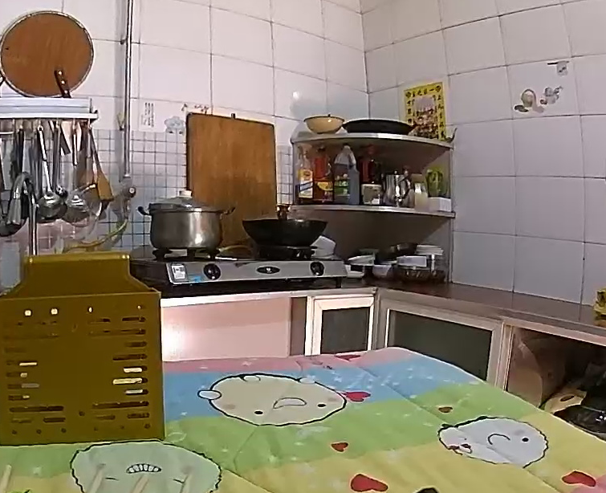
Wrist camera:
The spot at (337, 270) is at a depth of 1.82 metres.
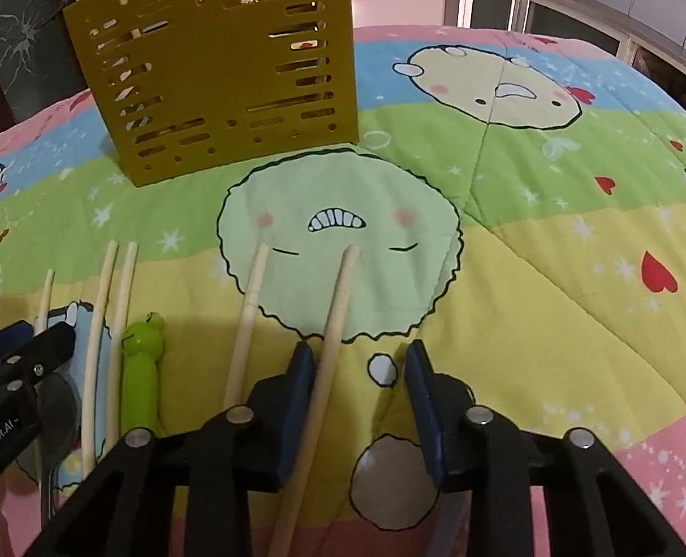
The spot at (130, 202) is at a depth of 0.18 metres.
